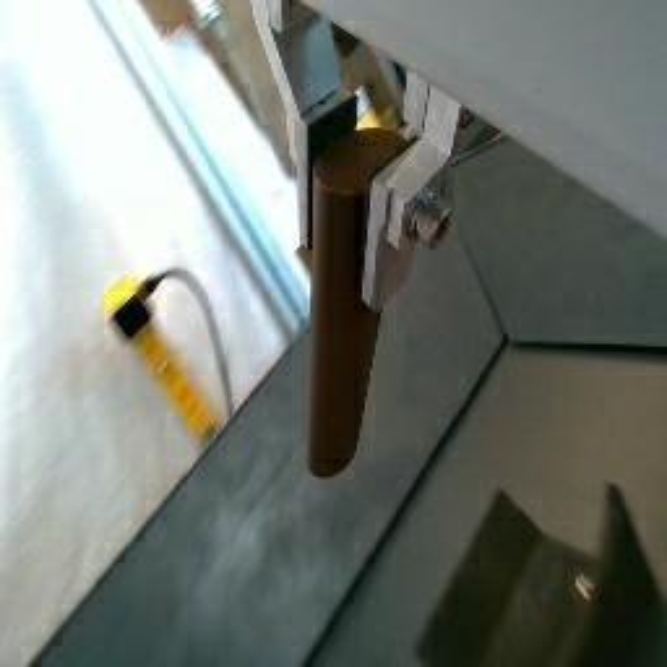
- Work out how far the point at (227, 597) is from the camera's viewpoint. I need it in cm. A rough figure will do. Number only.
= 41
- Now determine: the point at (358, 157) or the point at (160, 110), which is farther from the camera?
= point at (160, 110)
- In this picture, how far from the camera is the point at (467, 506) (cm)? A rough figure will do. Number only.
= 39
